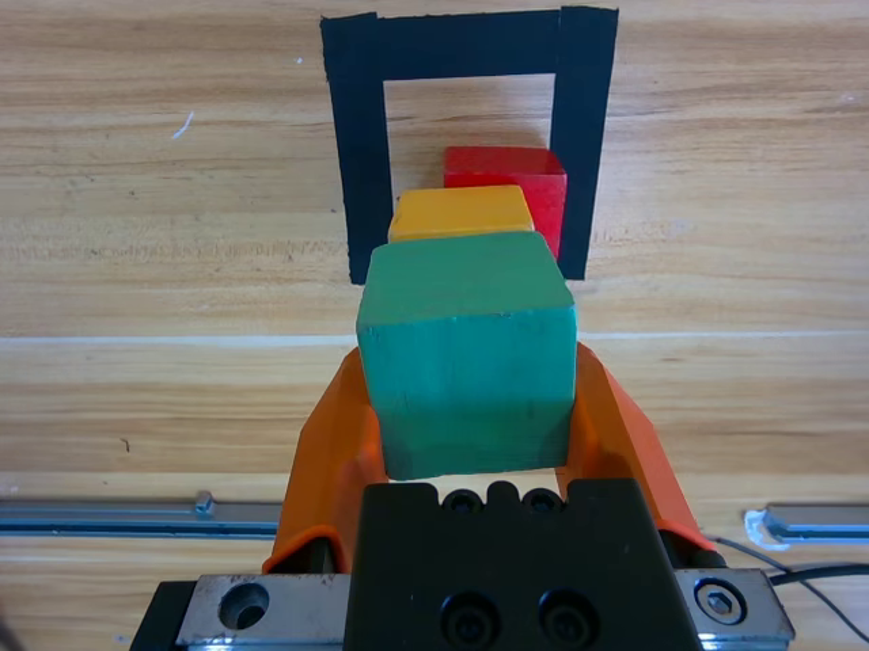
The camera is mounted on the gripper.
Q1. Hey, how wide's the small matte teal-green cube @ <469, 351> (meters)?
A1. Around 0.042 meters, I'd say.

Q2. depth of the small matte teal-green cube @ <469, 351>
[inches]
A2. The camera is 4.1 inches from the small matte teal-green cube @ <469, 351>.

